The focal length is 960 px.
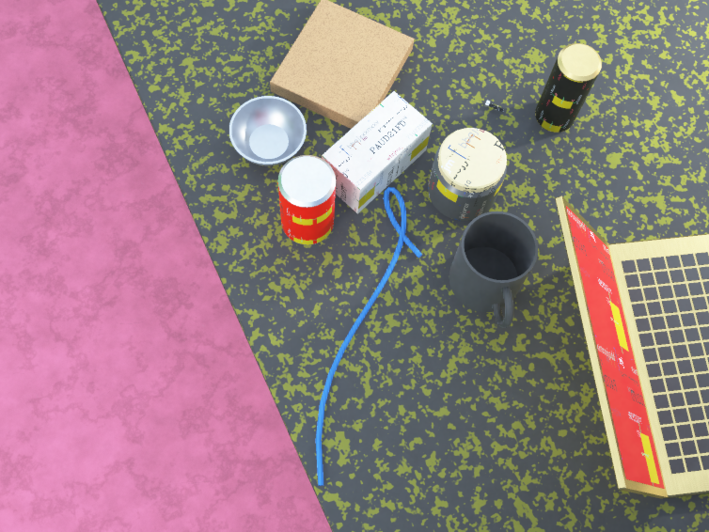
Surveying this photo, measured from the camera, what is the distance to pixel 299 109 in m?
1.263

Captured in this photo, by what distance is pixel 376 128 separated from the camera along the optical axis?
117.6 centimetres

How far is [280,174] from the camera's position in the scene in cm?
109.5

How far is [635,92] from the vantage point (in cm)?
129.1

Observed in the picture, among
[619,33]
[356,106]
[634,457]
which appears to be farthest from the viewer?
[619,33]

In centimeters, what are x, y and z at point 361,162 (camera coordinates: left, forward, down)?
(-0.9, 115.8, -12.6)

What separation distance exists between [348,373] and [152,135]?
120.5 centimetres

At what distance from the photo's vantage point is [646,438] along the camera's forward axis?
1072 mm

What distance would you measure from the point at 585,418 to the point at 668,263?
226mm

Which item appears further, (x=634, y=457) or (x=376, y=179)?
(x=376, y=179)

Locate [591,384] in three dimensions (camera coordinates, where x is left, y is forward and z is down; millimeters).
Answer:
(-284, 1144, 142)

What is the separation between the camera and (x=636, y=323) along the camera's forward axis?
1161 mm

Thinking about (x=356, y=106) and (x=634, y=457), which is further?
(x=356, y=106)

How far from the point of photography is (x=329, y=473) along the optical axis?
3.594 feet

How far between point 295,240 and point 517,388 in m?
0.324

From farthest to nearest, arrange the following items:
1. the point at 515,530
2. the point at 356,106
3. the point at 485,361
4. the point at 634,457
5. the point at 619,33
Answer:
the point at 619,33
the point at 356,106
the point at 485,361
the point at 515,530
the point at 634,457

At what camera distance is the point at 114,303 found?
2.027 metres

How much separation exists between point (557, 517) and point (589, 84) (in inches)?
20.15

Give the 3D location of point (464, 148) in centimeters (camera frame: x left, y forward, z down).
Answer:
(-13.1, 114.5, -14.1)

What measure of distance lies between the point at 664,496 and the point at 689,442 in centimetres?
7.8

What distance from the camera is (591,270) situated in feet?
3.495

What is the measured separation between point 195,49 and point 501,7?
0.426 m
